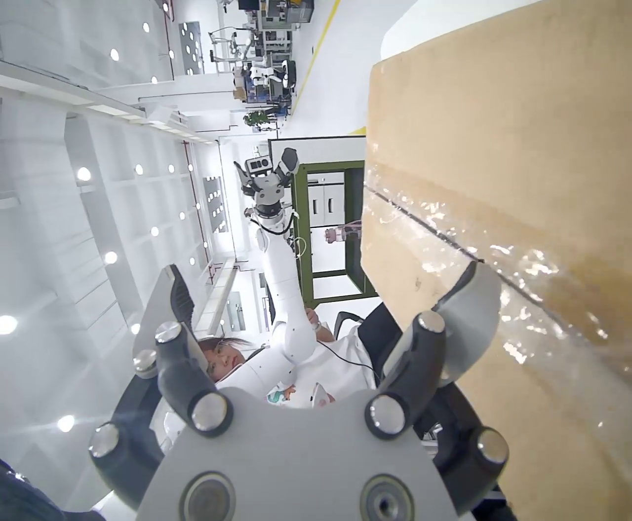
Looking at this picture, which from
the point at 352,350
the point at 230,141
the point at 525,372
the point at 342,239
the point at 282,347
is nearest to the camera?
the point at 525,372

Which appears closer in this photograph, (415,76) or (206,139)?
(415,76)

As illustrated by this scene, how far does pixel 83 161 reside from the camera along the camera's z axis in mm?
4270

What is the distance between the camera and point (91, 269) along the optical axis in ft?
13.375

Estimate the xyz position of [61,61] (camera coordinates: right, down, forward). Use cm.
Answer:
(-401.6, -309.8, 343.2)

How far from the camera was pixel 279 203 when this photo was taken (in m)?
0.556

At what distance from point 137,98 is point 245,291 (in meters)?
5.439

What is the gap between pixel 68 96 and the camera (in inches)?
137.25

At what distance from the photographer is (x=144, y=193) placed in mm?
5439

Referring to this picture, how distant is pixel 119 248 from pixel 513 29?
19.599 feet

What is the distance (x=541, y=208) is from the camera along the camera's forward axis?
8.7 cm

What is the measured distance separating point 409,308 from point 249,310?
21.891ft

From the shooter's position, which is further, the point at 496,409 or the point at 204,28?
the point at 204,28

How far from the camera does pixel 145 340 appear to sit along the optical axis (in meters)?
0.083

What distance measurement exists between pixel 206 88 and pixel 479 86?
23.781ft

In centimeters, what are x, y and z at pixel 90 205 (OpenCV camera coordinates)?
(-418.5, -84.4, 441.0)

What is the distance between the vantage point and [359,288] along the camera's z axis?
1206 mm

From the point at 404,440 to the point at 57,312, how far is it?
17.295ft

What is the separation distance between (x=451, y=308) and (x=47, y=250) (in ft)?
17.092

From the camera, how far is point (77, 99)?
3603 mm

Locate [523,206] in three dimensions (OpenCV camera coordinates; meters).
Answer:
(0.093, -0.018, 0.094)

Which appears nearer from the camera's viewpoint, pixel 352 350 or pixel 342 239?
pixel 352 350

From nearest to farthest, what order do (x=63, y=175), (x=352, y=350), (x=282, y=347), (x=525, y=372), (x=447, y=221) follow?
(x=525, y=372) → (x=447, y=221) → (x=282, y=347) → (x=352, y=350) → (x=63, y=175)
